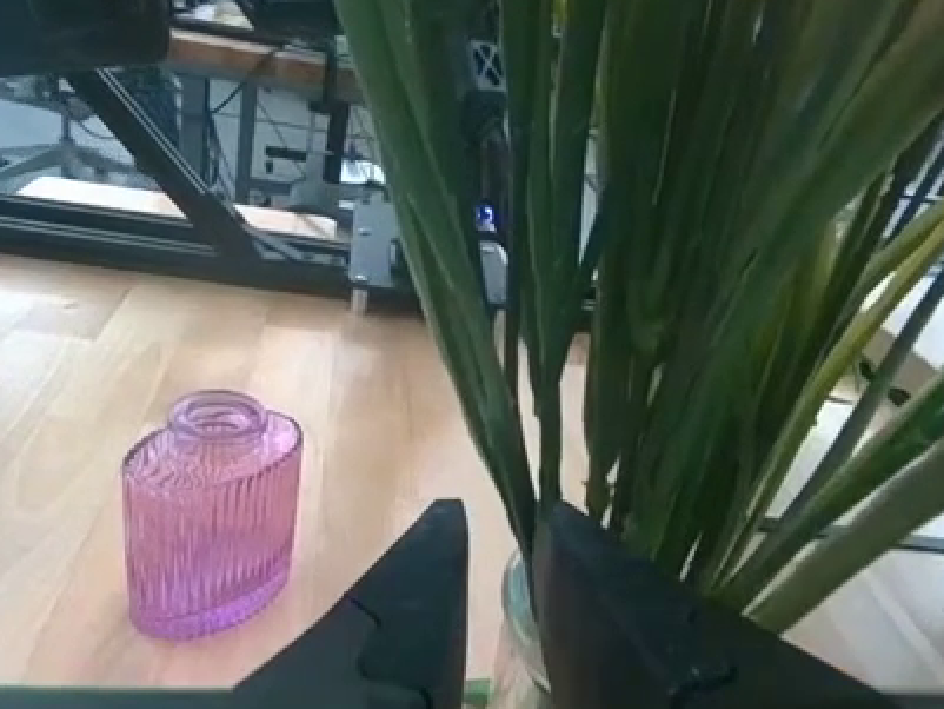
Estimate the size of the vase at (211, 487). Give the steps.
True size ≈ 8.7 cm
Edge pixels: (211, 392), (211, 632)
Apparent size = 632 − 392 = 240 px
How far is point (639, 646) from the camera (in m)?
0.066
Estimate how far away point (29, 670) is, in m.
0.252
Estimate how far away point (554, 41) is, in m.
0.098
